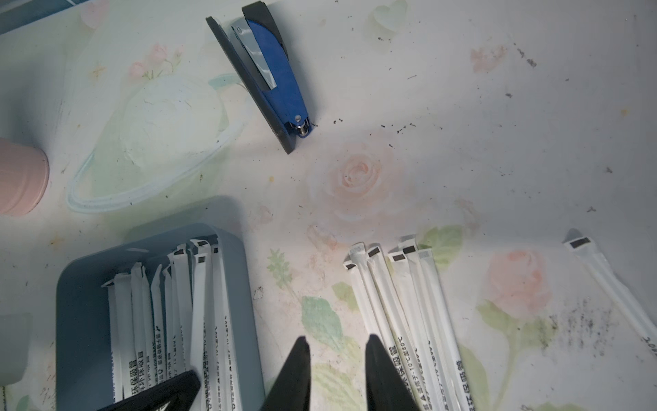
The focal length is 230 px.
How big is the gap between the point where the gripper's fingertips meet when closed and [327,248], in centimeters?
12.4

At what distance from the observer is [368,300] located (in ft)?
0.652

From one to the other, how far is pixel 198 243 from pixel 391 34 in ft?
0.917

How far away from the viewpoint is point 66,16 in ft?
1.189

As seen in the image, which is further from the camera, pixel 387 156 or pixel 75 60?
pixel 75 60

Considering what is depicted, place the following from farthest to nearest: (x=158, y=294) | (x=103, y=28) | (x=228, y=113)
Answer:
(x=103, y=28) → (x=228, y=113) → (x=158, y=294)

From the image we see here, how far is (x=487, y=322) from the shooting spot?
182 mm

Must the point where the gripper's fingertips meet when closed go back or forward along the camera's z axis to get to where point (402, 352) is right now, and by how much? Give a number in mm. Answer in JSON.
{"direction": "forward", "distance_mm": 96}

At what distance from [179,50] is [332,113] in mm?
232

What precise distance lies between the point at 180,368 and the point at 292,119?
0.799 feet

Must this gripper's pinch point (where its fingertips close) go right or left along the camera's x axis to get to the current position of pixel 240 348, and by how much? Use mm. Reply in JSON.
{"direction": "left", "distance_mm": 78}

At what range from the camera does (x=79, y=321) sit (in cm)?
23.2

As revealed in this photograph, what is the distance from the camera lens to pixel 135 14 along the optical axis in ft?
1.078

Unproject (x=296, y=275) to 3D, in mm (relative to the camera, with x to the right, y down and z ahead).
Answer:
(-32, 56, 219)

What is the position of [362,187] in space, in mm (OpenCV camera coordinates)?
(30, -22, 219)

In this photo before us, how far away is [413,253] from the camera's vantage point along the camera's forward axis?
0.654 feet

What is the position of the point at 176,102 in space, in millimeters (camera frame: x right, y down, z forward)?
(-192, -128, 286)

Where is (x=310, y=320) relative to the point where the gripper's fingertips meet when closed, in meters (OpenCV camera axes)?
(-0.019, 0.041, 0.116)

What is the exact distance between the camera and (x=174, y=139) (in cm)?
27.8

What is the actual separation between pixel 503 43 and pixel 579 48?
5.8cm

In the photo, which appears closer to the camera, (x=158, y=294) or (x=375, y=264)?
(x=375, y=264)

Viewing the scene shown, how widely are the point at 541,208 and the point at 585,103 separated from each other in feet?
0.299

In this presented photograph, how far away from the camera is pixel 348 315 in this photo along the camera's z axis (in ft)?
0.672

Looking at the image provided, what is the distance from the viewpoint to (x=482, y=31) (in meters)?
0.217

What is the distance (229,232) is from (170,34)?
0.278 metres

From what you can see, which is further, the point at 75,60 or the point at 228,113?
the point at 75,60

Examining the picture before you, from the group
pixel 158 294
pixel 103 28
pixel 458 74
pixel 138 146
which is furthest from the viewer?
pixel 103 28
